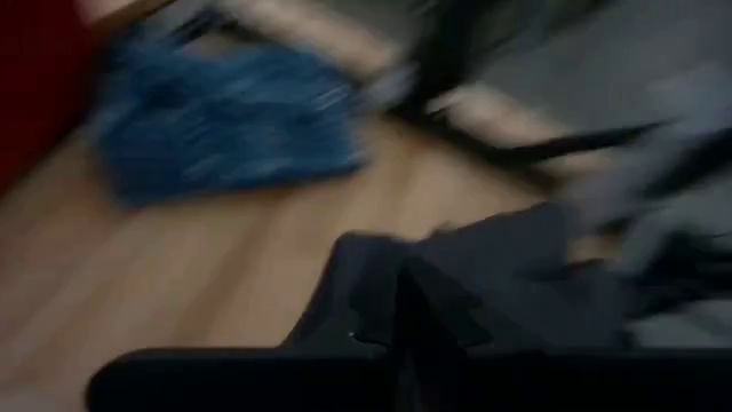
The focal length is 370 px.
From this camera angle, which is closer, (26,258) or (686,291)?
(26,258)

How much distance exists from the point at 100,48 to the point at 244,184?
22.3cm

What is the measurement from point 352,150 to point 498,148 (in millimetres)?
247

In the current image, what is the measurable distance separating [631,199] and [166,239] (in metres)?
0.606

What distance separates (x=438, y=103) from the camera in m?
0.583

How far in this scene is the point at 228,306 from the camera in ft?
1.251

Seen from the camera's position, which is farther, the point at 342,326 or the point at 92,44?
the point at 92,44

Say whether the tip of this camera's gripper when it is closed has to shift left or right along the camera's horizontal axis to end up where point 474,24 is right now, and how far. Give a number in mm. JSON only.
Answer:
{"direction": "right", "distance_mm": 121}

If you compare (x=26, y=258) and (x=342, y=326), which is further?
(x=26, y=258)

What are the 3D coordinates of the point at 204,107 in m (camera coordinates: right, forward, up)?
(-0.190, 0.425, 0.118)

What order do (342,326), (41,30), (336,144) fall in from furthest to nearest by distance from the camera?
(336,144)
(41,30)
(342,326)

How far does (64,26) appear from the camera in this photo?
0.360m

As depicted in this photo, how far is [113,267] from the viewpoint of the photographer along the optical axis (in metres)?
0.371

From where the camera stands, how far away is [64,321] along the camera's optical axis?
336 mm

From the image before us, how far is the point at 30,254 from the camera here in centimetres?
35.7

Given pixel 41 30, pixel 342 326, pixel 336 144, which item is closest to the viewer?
pixel 342 326

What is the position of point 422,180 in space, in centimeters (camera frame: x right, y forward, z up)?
(7.9, 54.8, 4.3)

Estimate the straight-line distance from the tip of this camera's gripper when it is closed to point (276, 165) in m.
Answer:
0.361

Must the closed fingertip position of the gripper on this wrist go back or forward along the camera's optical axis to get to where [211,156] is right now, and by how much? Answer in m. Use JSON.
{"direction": "forward", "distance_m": 0.295}

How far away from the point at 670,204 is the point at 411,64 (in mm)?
425

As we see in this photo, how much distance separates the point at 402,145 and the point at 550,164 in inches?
9.91

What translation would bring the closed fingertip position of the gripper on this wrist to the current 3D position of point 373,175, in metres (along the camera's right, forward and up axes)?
(-0.004, 0.419, 0.067)

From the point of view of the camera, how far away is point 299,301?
1.326 ft

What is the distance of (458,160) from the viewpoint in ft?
1.940

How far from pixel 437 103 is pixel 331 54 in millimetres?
212

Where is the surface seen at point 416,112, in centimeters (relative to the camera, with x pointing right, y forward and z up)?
(7.6, 58.8, 15.3)

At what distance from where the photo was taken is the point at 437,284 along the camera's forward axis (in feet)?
0.271
